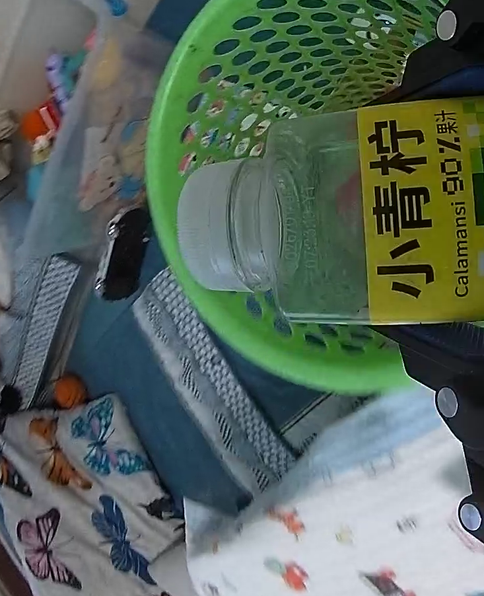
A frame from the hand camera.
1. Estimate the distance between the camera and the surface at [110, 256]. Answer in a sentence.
That's 69.2 cm.
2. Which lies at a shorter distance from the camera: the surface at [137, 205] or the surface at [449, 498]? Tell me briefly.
Going with the surface at [449, 498].
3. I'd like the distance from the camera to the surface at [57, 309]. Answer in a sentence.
The depth is 82.2 cm.
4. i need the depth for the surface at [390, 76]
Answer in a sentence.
The surface at [390, 76] sits about 33.5 cm away.
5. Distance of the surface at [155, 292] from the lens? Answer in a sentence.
Its depth is about 74.1 cm.
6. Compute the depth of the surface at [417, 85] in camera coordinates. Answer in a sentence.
It's roughly 7.7 cm from the lens.
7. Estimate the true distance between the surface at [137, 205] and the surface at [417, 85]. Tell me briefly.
Best guess: 65.4 cm.
